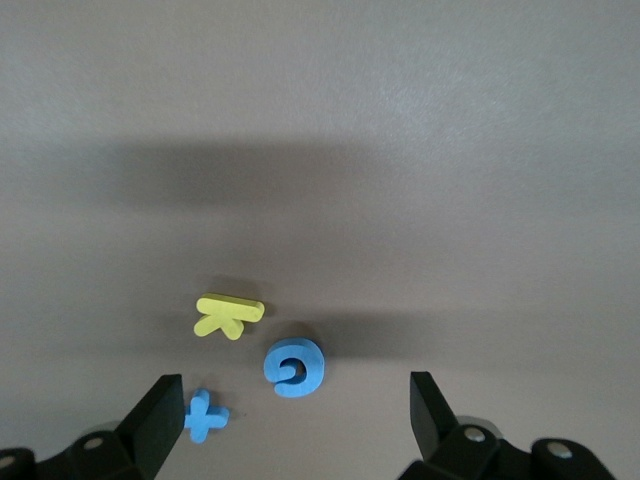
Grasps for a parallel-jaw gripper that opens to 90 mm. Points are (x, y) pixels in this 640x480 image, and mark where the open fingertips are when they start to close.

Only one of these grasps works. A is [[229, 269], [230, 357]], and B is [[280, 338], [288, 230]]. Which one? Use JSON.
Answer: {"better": "A", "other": "misses"}

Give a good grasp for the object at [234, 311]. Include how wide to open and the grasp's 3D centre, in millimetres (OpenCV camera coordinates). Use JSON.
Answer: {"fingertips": [[228, 352], [233, 276]], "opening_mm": 43, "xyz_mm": [-47, 38, 201]}

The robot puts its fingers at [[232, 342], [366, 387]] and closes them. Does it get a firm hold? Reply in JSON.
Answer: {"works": false, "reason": "blocked"}

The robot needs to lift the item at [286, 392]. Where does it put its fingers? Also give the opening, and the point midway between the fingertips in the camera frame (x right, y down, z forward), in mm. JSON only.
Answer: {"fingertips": [[245, 357], [343, 373]], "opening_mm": 54, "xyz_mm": [-15, 67, 207]}

